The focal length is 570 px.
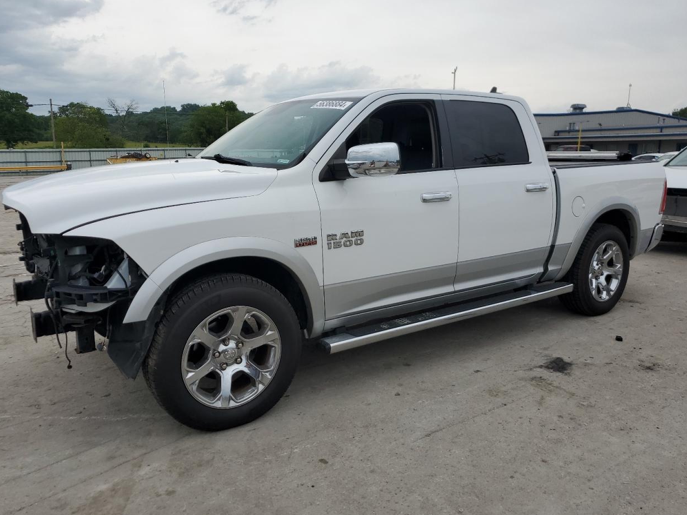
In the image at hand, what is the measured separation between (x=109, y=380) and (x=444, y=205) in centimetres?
270

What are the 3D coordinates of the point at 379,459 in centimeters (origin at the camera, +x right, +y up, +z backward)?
(19, -107, -303)

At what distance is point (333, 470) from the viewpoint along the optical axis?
115 inches

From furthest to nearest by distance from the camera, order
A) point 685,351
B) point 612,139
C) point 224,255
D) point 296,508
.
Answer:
point 612,139 → point 685,351 → point 224,255 → point 296,508

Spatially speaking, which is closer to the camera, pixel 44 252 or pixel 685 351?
pixel 44 252

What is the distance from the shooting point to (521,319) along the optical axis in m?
5.53

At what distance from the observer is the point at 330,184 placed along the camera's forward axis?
358 centimetres

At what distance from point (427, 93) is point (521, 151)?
1047mm

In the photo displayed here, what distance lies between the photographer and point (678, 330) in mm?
5112

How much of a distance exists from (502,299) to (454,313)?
2.01 feet

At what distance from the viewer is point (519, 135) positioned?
15.5 feet

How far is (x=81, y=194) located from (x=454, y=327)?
3.45 meters

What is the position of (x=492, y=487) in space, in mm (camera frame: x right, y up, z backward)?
(726, -1123, -2783)

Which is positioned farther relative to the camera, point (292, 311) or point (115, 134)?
point (115, 134)

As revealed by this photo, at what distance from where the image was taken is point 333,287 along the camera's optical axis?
11.9 feet

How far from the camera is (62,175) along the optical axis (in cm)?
370

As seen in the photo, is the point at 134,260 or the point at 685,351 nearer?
the point at 134,260

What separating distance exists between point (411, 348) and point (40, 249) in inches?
111

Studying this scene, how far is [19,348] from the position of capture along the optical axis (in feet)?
15.4

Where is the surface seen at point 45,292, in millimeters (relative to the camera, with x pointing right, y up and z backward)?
(-1580, -186, -3028)

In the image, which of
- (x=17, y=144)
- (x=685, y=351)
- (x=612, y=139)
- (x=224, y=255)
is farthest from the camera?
(x=17, y=144)

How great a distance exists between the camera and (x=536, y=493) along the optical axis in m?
2.74

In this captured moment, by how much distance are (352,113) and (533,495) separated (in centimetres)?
250
